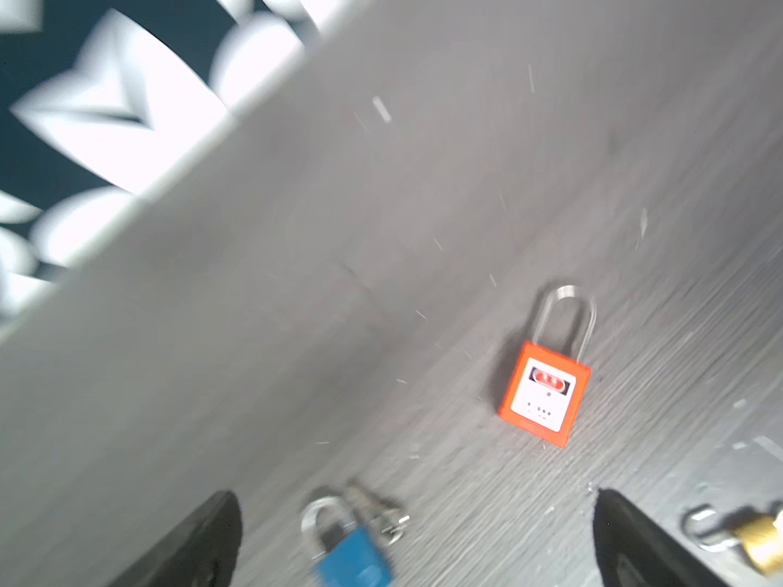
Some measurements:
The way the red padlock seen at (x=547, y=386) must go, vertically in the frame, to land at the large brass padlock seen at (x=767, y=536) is down.
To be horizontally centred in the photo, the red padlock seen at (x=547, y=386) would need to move left.
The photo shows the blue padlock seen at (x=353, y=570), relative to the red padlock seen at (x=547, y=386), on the left.
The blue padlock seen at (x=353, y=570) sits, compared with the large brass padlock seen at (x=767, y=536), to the left in the photo.
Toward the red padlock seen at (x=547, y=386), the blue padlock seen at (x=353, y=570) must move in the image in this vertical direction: up.
